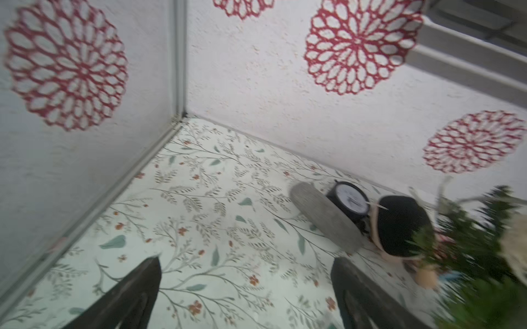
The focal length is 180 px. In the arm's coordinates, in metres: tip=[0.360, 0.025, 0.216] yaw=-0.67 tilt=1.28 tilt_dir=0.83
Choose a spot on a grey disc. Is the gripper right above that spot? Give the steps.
Grey disc: at (325, 219)
Going straight down, the gripper lands at: (213, 327)
Offset right in the picture: about 0.191 m
Offset up in the picture: about 0.152 m
Picture right, in the arm's axes = (cos(yaw), sin(yaw)) = (cos(-0.67), sin(-0.67)) = (0.784, -0.621)
Picture up, in the arm's axes = (-sin(yaw), cos(yaw)) = (0.621, 0.784)
Move = offset right * picture right + offset up * picture up = 0.191 * (0.784, -0.621) + 0.152 * (0.621, 0.784) = (0.244, 0.001) m
Target = tip + move = (0.360, 0.025) + (0.244, 0.001) = (0.604, 0.026) m
Distance to move = sqrt(0.244^2 + 0.001^2) = 0.244 m
Lined up (within 0.02 m)? 0.244 >= 0.02, so no
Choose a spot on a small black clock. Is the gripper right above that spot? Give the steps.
Small black clock: at (350, 199)
Going straight down, the gripper lands at: (213, 327)
Offset right in the picture: about 0.269 m
Offset up in the picture: about 0.207 m
Picture right, in the arm's axes = (cos(yaw), sin(yaw)) = (cos(-0.67), sin(-0.67)) = (0.784, -0.621)
Picture up, in the arm's axes = (-sin(yaw), cos(yaw)) = (0.621, 0.784)
Move = offset right * picture right + offset up * picture up = 0.269 * (0.784, -0.621) + 0.207 * (0.621, 0.784) = (0.339, -0.005) m
Target = tip + move = (0.360, 0.025) + (0.339, -0.005) = (0.699, 0.020) m
Distance to move = sqrt(0.339^2 + (-0.005)^2) = 0.339 m
Lined up (within 0.02 m)? 0.339 >= 0.02, so no
